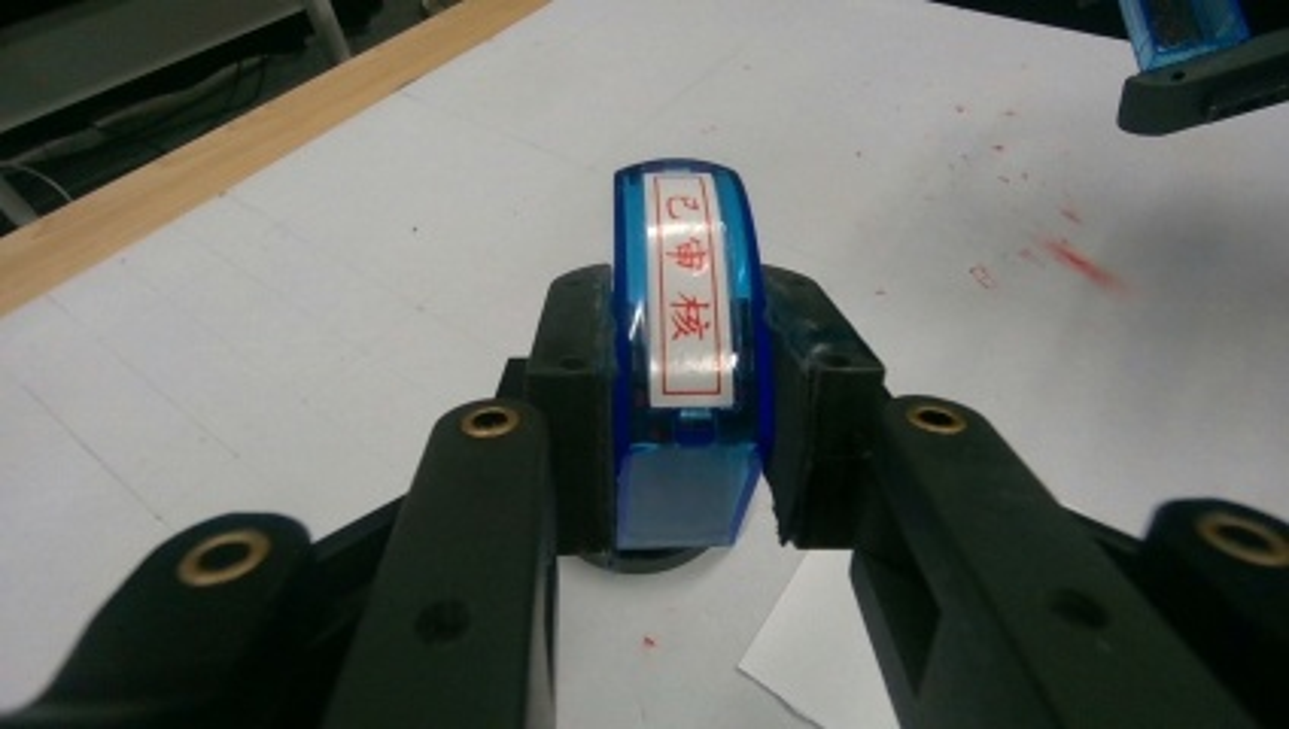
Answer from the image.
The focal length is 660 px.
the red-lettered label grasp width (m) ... 0.01
